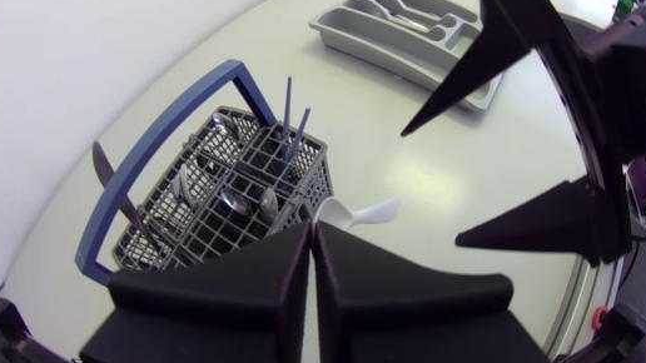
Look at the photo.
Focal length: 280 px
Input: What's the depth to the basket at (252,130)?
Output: 286 millimeters
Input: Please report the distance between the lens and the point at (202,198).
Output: 260 millimeters
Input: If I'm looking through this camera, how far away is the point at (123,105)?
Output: 541 millimeters
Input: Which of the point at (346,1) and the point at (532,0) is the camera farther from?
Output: The point at (346,1)
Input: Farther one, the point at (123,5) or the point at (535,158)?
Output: The point at (123,5)
